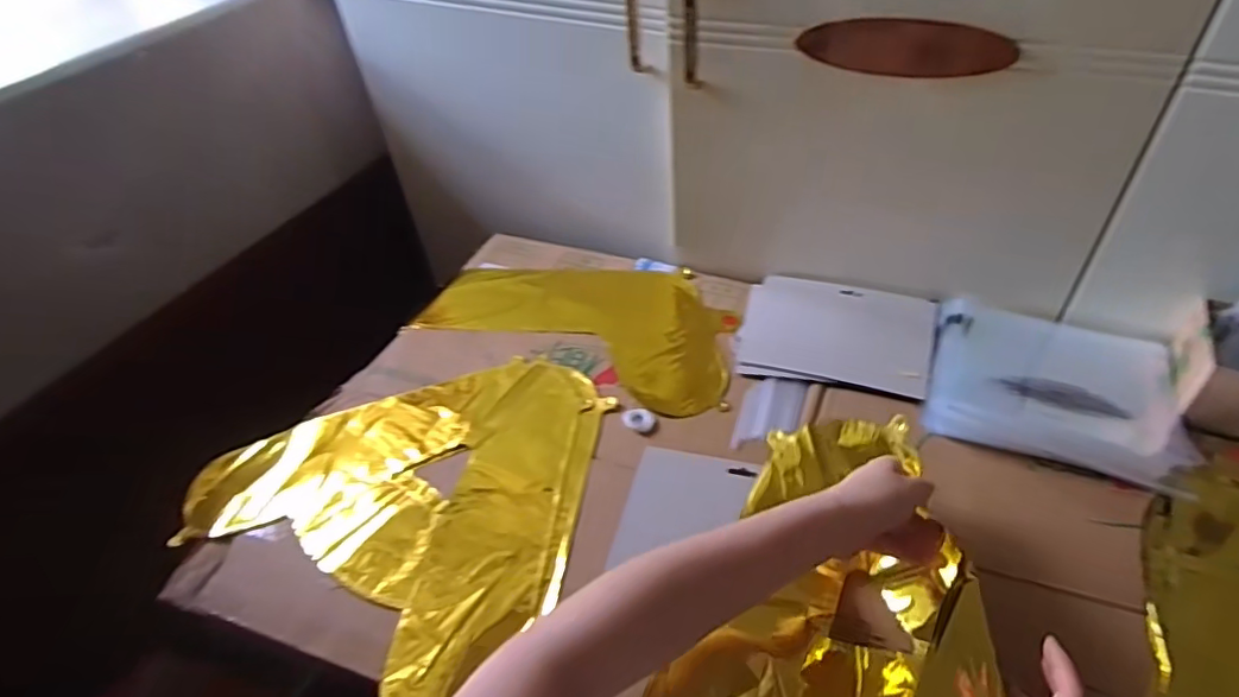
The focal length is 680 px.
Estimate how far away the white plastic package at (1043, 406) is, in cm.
68.7
